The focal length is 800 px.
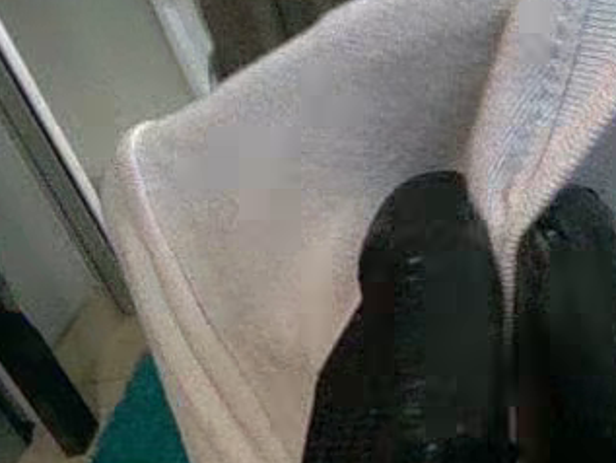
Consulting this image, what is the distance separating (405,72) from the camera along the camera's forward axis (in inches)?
3.82

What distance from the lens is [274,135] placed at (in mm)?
114

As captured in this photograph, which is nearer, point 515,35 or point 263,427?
point 515,35

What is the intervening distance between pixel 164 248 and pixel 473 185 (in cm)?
6.3

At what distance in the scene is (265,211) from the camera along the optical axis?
0.118 metres

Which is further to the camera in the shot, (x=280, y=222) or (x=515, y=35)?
(x=280, y=222)

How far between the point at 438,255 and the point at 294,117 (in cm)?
4.4

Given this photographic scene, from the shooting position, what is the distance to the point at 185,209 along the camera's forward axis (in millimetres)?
127

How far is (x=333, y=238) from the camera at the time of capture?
111 millimetres

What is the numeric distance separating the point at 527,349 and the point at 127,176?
0.264 ft

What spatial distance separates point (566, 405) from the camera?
6.4 cm

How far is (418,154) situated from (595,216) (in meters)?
0.032

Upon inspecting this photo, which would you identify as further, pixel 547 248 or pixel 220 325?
pixel 220 325

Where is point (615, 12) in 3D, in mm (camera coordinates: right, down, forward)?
(32, -23, 78)

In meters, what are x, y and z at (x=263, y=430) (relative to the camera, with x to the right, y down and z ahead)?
(-0.006, 0.029, 0.123)

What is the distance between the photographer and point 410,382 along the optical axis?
63 millimetres

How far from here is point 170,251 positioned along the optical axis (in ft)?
0.428

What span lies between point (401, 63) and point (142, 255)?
5.9 centimetres

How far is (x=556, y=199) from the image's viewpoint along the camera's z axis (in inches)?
3.01

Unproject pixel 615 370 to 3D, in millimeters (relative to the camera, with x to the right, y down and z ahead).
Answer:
(25, 11, 62)
